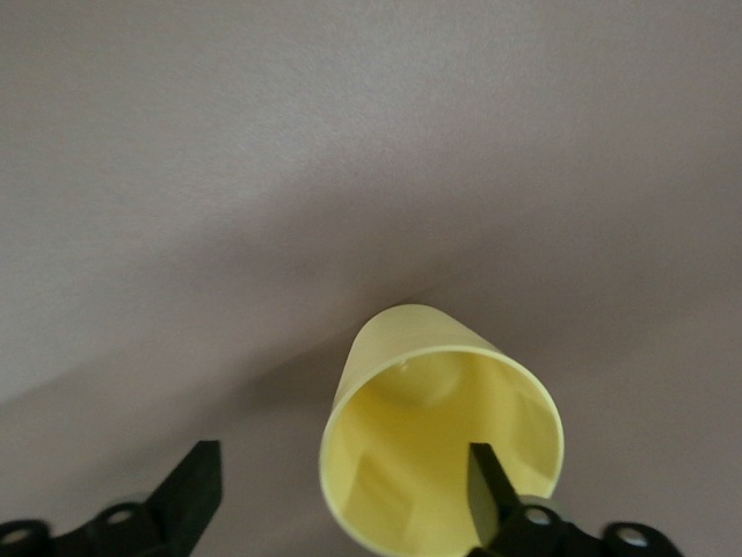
- What move in the gripper's own frame would carry the fingertips to the yellow cup? Use a full sentence.
- The TCP reaches the yellow cup after a tool-frame translation of 0.036 m right, 0.004 m up and 0.061 m forward.
